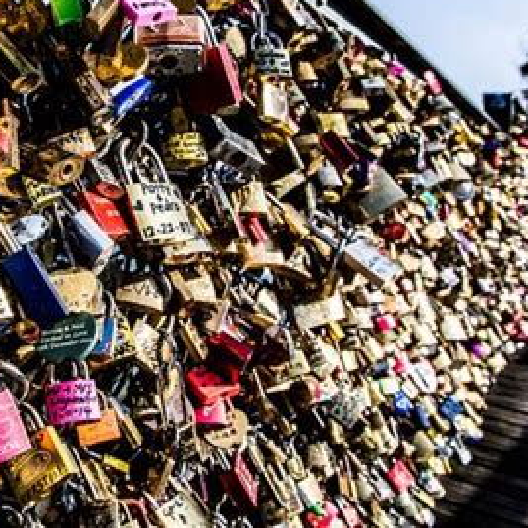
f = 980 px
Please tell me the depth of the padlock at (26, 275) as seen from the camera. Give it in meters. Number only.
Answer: 0.525
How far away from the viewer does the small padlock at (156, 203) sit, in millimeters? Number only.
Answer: 616
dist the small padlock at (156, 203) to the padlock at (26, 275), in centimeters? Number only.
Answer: 12.1
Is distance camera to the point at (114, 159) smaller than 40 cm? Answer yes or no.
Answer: no
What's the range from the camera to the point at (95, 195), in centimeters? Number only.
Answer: 61.0
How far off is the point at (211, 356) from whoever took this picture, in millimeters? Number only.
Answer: 734
